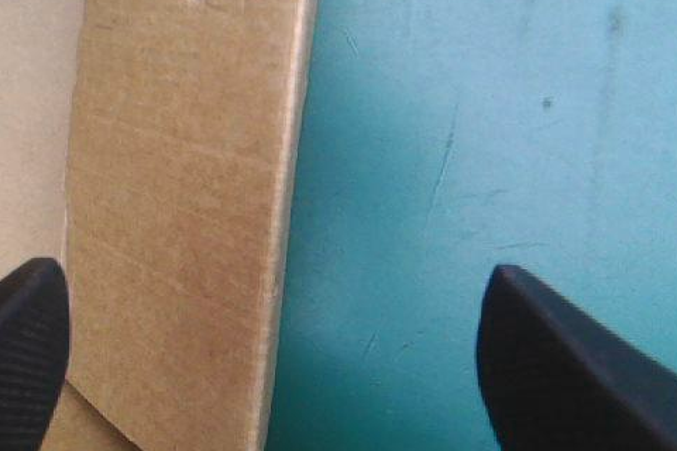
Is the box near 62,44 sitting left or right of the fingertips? It's left for the box near 62,44.
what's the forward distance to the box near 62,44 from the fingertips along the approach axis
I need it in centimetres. Around 16.4 cm to go.
